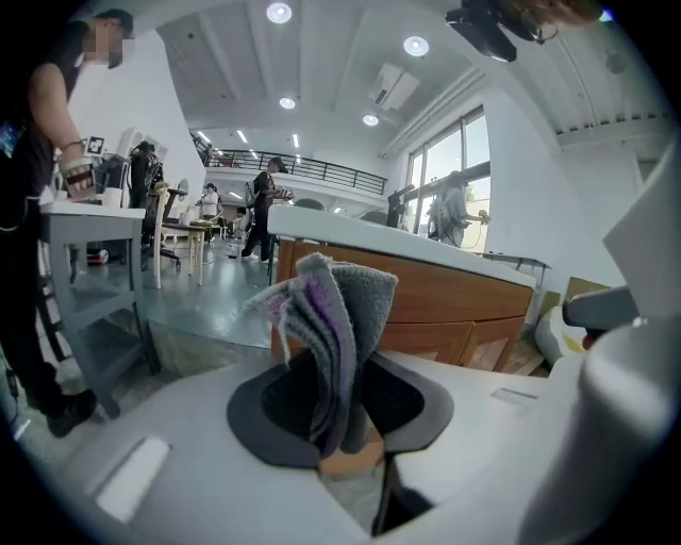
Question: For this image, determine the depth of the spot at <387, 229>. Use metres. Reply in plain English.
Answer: Close to 0.15 metres.

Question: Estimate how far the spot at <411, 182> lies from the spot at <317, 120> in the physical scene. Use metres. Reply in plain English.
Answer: Somewhere around 3.94 metres.

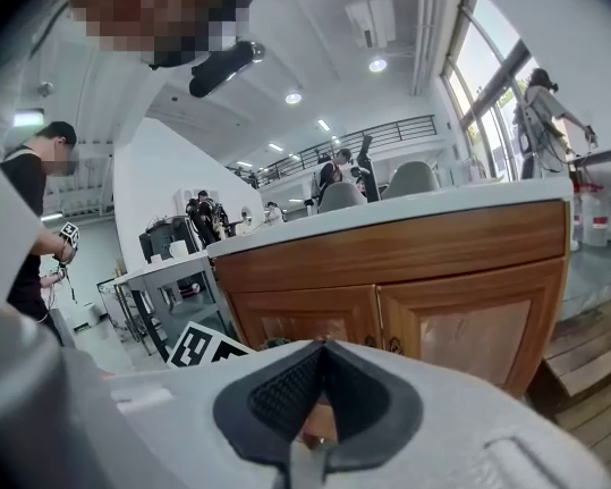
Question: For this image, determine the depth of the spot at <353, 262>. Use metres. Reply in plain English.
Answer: Close to 0.21 metres.

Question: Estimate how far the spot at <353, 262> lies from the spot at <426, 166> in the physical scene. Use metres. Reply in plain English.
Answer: Somewhere around 1.29 metres.

